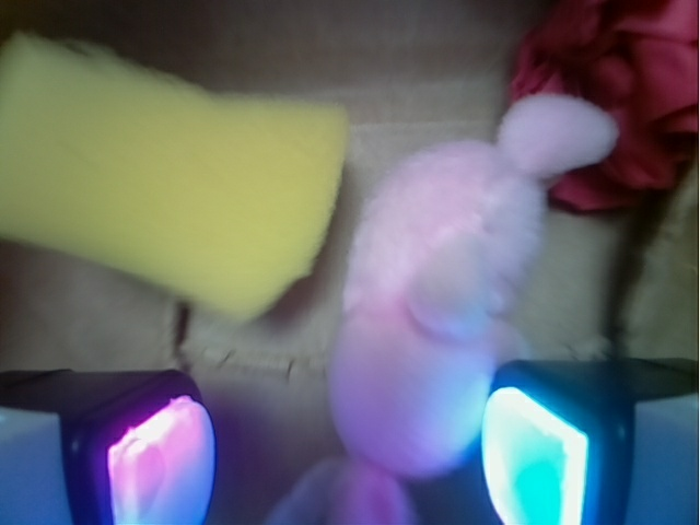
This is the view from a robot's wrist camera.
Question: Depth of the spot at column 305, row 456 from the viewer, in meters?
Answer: About 0.08 m.

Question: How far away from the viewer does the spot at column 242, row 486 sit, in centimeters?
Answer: 8 cm.

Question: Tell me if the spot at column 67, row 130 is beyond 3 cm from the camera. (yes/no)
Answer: yes

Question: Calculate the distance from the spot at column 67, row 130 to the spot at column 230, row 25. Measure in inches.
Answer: That's roughly 2 in.

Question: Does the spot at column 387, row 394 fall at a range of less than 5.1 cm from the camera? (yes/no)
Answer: no

